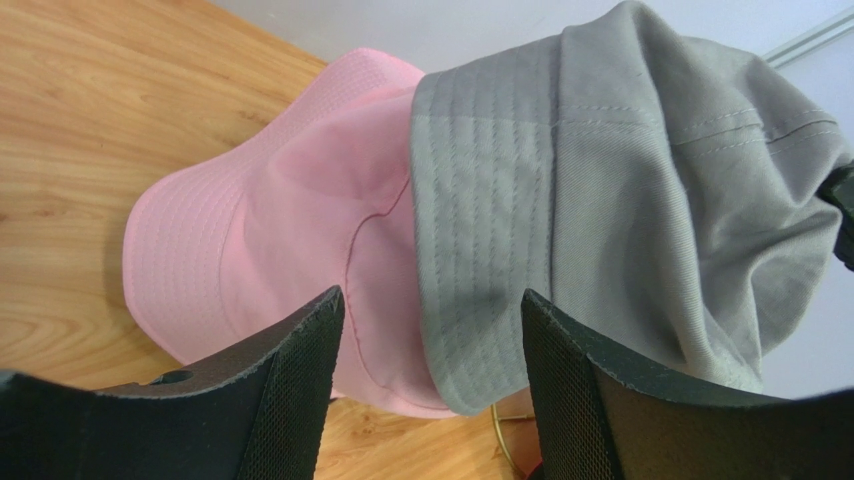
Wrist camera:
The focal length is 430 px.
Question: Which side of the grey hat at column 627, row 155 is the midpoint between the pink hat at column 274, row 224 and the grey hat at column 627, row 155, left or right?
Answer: left

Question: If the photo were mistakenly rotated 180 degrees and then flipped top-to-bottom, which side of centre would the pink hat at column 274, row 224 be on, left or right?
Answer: right

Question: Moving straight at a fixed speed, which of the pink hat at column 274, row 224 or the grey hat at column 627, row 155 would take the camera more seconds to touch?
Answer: the pink hat

